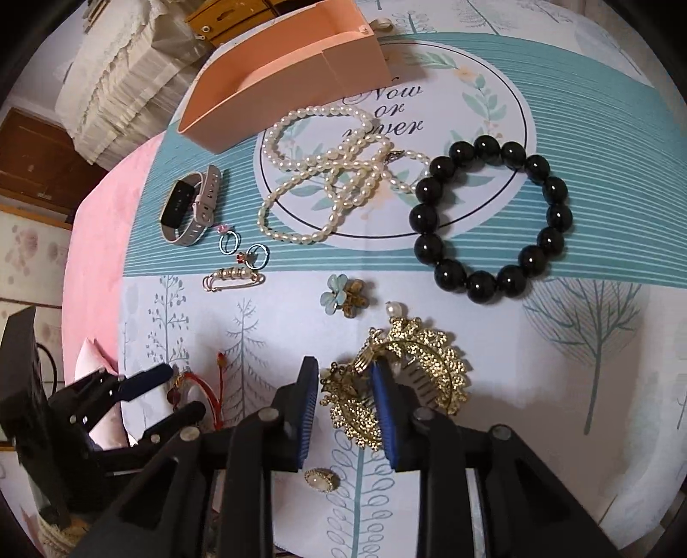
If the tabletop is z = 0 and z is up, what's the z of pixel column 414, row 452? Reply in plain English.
It's 5.8 cm up.

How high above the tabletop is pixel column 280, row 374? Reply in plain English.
Its height is 0.0 cm.

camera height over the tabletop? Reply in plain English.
The camera is at 12.9 cm.

